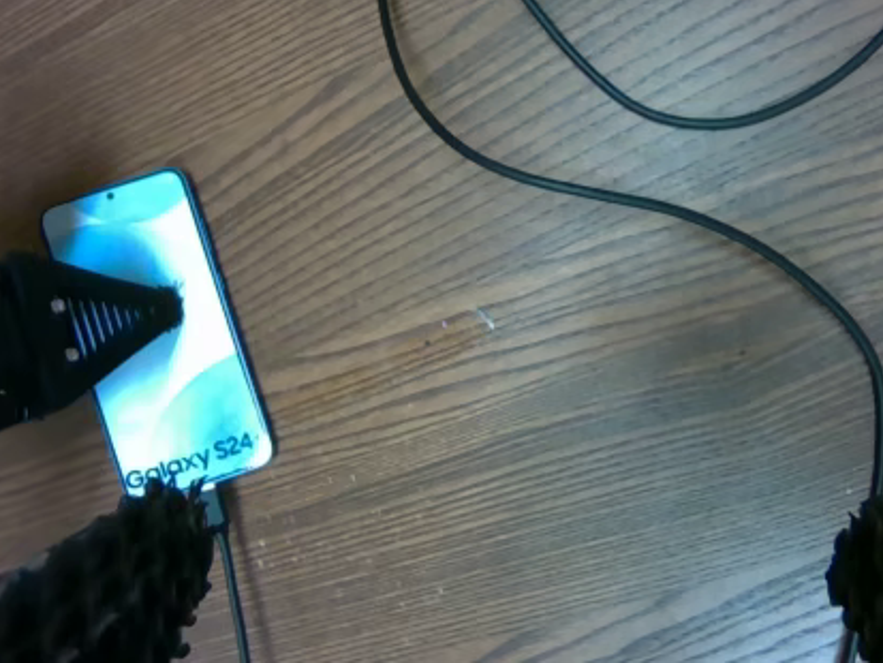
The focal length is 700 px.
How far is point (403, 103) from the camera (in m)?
0.332
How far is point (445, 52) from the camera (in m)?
0.326
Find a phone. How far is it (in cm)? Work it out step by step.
Pixel: (182, 407)
Opposite edges: (109, 186), (204, 481)
Size in the image = √((204 - 109)² + (481 - 186)²) = 310 px
Actual size ≈ 16.1 cm
Depth = focal length · actual size / size in the image = 700 · 16.1 / 310 = 36.4 cm
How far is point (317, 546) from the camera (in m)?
0.352
